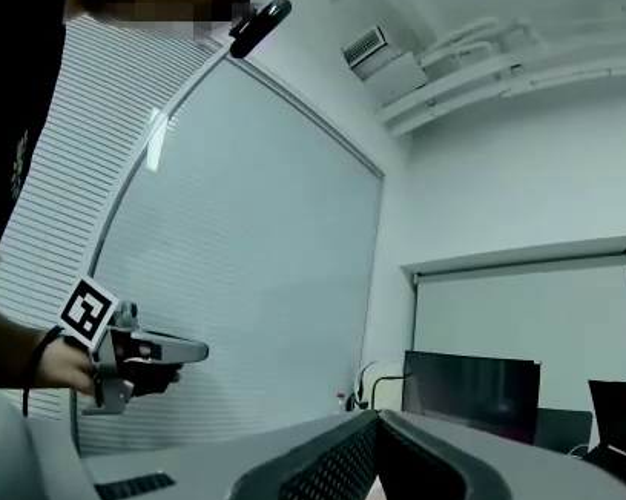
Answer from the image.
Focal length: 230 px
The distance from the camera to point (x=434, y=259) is 1.267 m.
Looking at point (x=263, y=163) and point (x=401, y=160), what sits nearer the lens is point (x=263, y=163).
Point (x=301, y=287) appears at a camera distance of 1.024 m.
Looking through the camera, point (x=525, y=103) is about 1.128 m away.
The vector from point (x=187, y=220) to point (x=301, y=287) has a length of 0.514 m.
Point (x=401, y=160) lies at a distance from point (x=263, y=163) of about 1.186 m.
